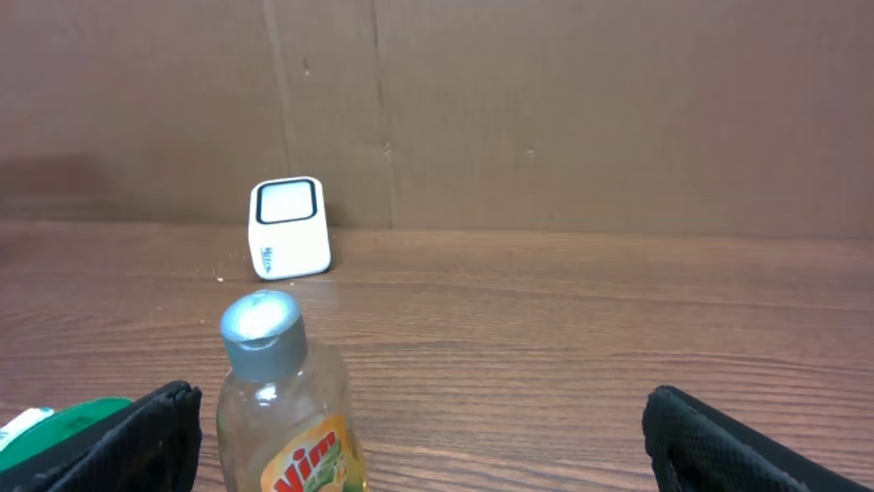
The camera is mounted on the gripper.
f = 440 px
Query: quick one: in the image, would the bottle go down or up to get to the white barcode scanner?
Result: Up.
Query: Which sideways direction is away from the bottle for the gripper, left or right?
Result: Right.
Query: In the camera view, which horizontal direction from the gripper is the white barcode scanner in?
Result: Left.
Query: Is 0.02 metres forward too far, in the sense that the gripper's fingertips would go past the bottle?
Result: No.
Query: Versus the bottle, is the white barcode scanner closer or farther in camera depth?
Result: Farther.
